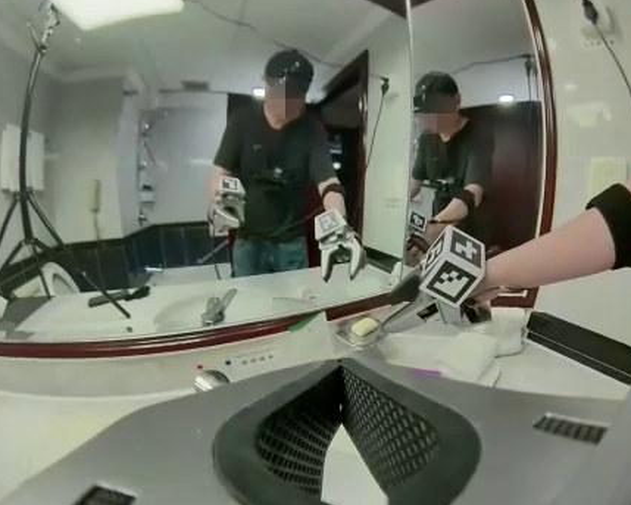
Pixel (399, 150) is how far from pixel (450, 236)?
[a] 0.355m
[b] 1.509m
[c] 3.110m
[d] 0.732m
[d]

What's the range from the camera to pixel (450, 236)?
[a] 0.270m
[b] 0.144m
[a]

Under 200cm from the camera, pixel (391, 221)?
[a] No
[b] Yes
[b]

